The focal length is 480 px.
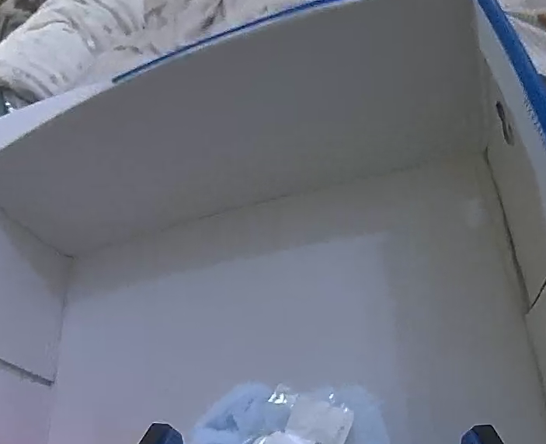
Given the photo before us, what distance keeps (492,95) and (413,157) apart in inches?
2.67

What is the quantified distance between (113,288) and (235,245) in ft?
0.334

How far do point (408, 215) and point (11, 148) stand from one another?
250 mm

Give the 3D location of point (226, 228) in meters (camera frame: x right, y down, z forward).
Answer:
(-0.031, 0.004, 0.319)

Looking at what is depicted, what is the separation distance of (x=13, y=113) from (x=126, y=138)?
0.157 meters

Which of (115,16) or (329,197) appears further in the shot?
(115,16)

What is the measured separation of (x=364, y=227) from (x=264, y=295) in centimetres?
7.1

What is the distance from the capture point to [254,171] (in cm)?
29.5

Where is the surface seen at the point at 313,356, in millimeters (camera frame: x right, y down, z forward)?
(21, 71, 245)

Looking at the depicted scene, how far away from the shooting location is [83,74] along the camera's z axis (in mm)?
795

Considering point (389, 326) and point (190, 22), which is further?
point (190, 22)

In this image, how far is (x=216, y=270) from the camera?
0.303m

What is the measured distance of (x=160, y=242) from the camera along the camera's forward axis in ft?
1.111

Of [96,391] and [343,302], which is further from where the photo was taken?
[96,391]

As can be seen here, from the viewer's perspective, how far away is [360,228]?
0.277m

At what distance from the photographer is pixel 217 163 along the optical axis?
0.952 feet

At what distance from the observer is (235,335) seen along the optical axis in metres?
0.272

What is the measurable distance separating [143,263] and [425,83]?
0.223 m

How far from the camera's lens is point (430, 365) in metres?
0.218

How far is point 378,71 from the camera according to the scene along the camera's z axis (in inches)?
9.12

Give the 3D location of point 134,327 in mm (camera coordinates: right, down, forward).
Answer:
(-94, 68, 308)

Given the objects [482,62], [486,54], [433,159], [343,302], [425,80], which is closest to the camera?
[486,54]

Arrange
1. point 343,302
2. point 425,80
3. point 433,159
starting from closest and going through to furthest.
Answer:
1. point 425,80
2. point 343,302
3. point 433,159
